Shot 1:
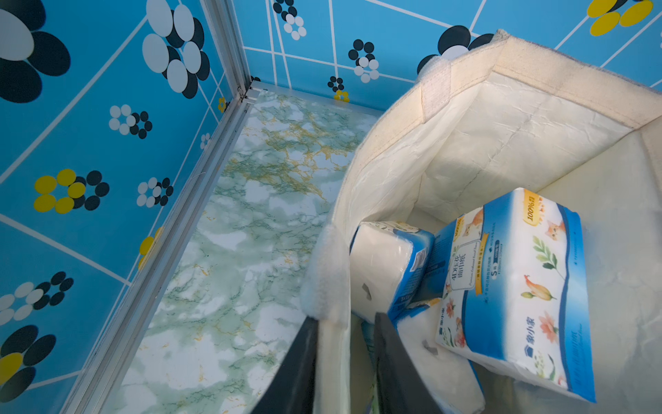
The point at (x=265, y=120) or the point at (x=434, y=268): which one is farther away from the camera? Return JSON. {"answer": "point at (x=265, y=120)"}
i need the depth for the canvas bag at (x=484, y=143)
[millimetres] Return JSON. {"answer_mm": 261}
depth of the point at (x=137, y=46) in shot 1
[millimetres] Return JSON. {"answer_mm": 305}
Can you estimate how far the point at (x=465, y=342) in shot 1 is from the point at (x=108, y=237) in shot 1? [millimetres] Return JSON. {"answer_mm": 437}
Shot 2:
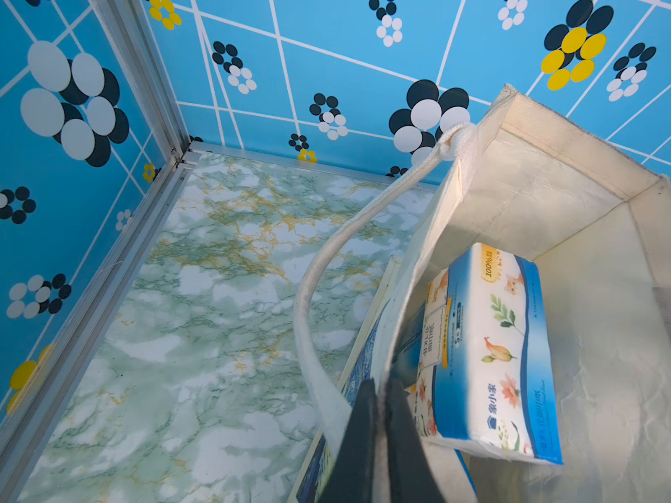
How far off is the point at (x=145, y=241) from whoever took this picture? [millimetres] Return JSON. {"answer_mm": 458}
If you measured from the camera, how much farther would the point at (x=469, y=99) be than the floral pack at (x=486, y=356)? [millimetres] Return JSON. {"answer_mm": 269}
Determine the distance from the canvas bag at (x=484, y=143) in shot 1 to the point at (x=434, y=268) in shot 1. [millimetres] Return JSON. {"answer_mm": 145}
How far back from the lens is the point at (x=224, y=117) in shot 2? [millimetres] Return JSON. {"answer_mm": 545}
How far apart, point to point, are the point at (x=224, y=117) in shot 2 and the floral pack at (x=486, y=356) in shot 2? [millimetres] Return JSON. {"answer_mm": 561}
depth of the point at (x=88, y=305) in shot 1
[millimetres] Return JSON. {"answer_mm": 299}
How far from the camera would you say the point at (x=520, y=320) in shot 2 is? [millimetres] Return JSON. {"answer_mm": 196}
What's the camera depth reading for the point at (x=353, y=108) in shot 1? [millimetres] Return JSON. {"answer_mm": 528}
